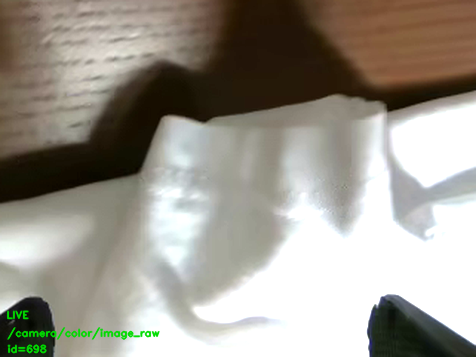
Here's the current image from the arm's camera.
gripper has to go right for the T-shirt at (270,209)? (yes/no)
Yes.

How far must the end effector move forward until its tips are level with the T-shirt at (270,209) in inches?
1.6

